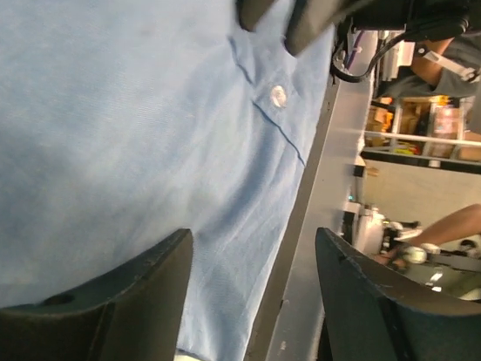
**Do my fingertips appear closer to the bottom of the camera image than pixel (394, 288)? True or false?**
false

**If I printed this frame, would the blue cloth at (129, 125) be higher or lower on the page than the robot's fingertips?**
higher

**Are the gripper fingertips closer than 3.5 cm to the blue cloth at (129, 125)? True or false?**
false

